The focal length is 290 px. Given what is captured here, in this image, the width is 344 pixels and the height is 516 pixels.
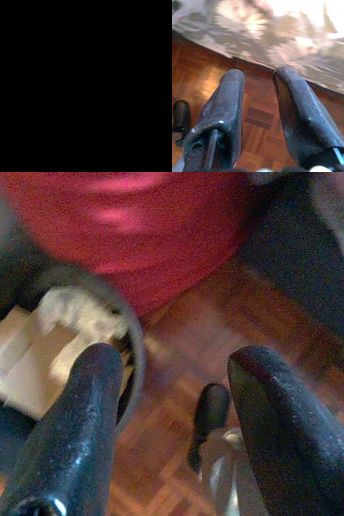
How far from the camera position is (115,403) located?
81 mm

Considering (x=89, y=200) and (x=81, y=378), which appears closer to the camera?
(x=81, y=378)

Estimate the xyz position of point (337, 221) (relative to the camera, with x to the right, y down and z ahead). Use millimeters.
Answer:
(218, -163, 392)

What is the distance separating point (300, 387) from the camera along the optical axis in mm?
74

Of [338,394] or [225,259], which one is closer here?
[225,259]

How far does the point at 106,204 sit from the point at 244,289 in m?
0.479

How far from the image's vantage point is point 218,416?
60.5 cm

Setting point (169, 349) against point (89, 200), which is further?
point (169, 349)

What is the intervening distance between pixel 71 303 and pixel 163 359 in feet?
0.869

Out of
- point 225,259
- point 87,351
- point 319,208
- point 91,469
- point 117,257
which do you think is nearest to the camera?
point 91,469

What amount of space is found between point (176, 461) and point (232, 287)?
410mm

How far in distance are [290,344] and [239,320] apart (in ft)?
0.412

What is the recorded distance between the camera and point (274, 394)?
0.073 metres

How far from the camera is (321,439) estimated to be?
6.1 centimetres

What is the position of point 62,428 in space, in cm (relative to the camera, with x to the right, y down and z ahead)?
(-2.3, 1.8, 5.9)

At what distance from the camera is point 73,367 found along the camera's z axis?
0.083 m

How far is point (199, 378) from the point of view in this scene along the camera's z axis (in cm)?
64.9

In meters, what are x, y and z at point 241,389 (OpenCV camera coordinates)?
(0.022, 0.015, 0.095)

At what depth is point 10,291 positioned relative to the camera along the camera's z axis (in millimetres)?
417

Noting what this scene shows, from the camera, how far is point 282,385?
74 mm

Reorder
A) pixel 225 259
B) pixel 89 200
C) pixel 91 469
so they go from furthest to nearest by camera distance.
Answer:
pixel 225 259, pixel 89 200, pixel 91 469

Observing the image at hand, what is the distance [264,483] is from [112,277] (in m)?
0.345

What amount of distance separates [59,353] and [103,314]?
0.381ft
